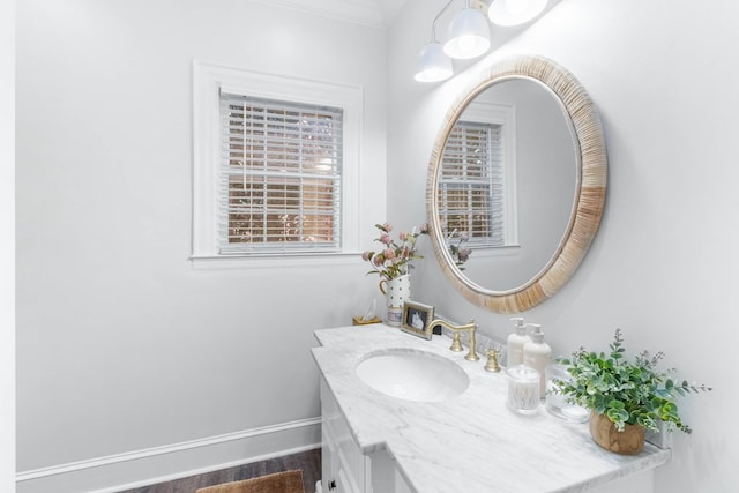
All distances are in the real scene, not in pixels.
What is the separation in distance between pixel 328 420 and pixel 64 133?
5.97 ft

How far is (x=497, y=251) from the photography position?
1.33 metres

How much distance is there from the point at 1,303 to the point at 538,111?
1597 millimetres

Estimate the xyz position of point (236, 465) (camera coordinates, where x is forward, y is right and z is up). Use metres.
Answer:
(1.99, -0.76, -1.25)

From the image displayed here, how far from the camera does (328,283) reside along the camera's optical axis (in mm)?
2172

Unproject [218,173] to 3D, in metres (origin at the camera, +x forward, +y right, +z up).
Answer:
(1.94, -0.84, 0.41)

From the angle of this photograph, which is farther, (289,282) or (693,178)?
(289,282)

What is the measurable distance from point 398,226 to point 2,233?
165cm

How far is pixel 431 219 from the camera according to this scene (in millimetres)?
1716

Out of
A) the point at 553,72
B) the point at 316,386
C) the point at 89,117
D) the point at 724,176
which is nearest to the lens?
the point at 724,176

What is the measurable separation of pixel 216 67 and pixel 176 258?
1.07 meters

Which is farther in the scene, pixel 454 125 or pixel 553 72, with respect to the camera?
pixel 454 125

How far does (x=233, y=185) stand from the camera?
1990 mm

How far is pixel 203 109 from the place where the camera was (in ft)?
6.22

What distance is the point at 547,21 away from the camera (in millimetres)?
1092

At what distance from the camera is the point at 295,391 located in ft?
6.96

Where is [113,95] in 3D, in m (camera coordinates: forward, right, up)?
(1.75, -1.28, 0.76)

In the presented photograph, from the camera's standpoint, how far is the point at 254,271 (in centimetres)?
202

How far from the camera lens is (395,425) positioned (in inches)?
34.8

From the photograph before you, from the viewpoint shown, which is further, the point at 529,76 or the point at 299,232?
the point at 299,232

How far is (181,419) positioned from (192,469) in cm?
28

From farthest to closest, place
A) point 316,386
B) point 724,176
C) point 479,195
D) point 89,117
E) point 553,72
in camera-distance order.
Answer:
point 316,386 → point 89,117 → point 479,195 → point 553,72 → point 724,176

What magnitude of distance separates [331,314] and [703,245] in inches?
69.9
